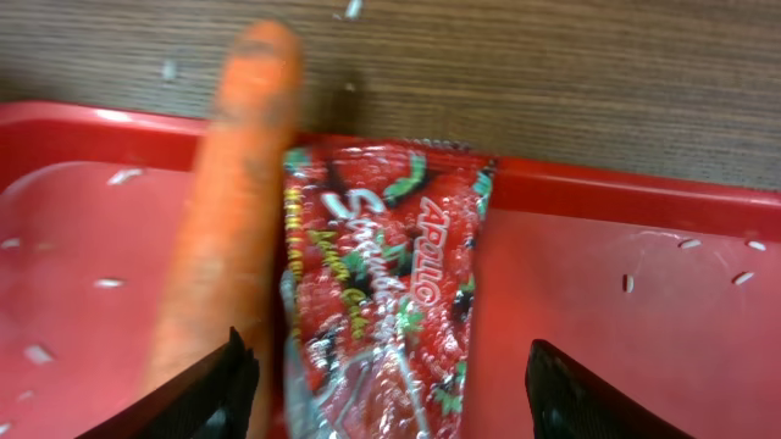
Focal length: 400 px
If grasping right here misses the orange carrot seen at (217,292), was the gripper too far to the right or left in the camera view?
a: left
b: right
b

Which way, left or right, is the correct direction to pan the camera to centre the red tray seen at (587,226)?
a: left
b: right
b

